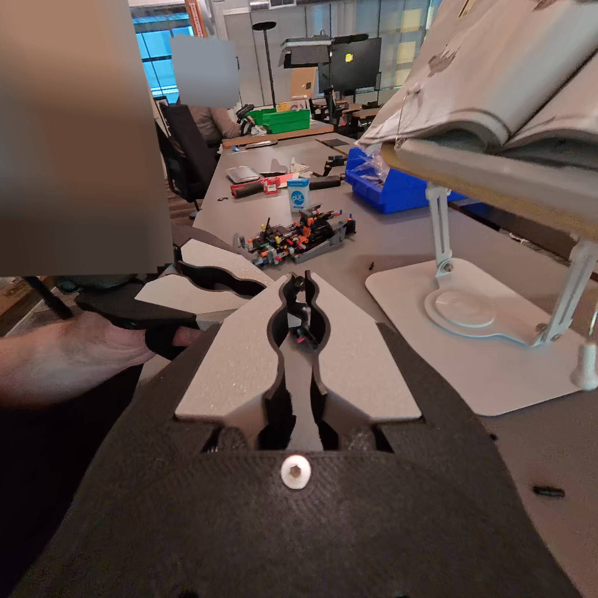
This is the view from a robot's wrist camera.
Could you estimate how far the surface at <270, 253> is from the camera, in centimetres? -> 43cm
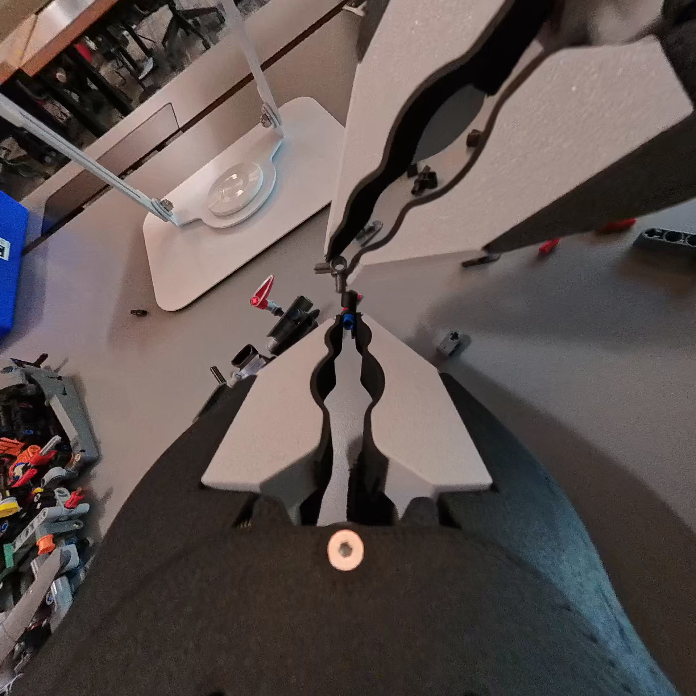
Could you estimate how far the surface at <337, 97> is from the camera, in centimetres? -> 29cm
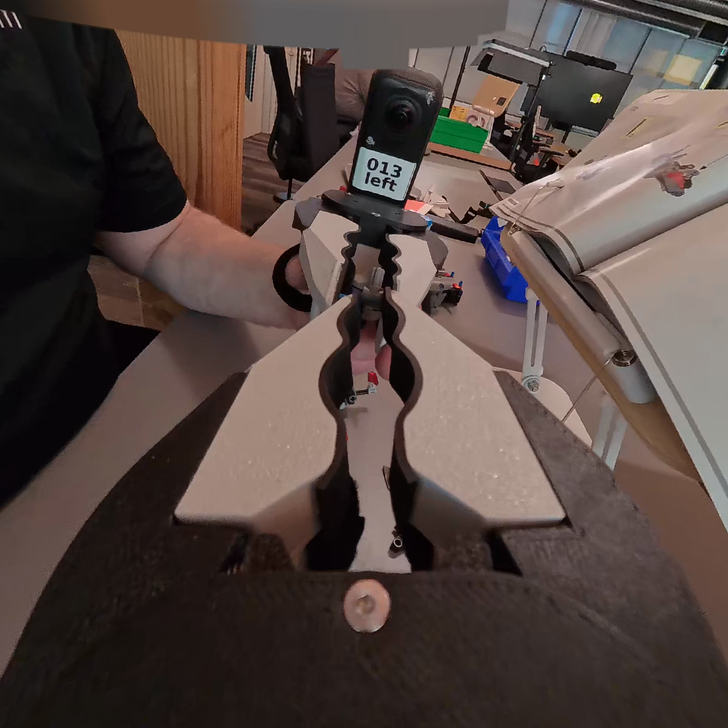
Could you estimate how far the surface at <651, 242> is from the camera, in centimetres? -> 23cm
